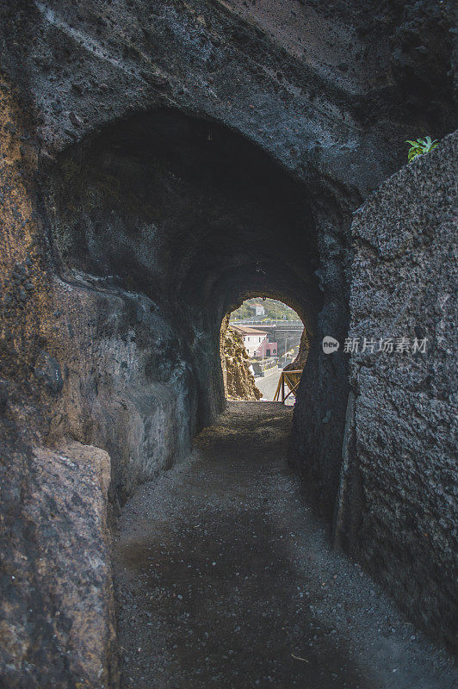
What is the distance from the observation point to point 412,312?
224cm

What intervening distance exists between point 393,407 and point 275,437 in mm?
3842

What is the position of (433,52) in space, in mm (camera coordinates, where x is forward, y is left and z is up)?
(2854, -1507, 2154)

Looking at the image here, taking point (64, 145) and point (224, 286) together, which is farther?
point (224, 286)

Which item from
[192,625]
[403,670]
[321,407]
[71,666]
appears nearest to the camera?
[71,666]

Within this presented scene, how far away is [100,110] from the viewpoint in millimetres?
3168

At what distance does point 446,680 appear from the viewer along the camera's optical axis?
6.12 ft

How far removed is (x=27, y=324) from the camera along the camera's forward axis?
8.02 ft

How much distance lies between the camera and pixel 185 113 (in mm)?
3402

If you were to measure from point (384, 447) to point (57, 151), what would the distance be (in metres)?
3.21

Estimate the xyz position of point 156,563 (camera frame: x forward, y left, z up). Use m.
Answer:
(2.98, 0.56, -1.68)

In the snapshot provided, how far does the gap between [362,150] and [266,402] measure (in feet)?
24.5

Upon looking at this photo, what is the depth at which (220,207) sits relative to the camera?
476 centimetres

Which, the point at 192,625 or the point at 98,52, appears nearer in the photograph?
the point at 192,625

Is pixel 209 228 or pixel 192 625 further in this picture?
pixel 209 228

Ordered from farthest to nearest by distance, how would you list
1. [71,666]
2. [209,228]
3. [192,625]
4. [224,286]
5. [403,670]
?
[224,286] → [209,228] → [192,625] → [403,670] → [71,666]

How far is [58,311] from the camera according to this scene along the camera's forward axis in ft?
9.32

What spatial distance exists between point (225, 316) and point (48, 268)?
748 cm

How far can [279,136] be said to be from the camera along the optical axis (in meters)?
3.48

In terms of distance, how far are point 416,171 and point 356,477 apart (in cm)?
201

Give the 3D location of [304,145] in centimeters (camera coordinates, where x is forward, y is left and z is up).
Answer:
(348, -68, 178)

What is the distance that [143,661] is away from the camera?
7.13 feet

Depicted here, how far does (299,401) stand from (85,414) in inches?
102
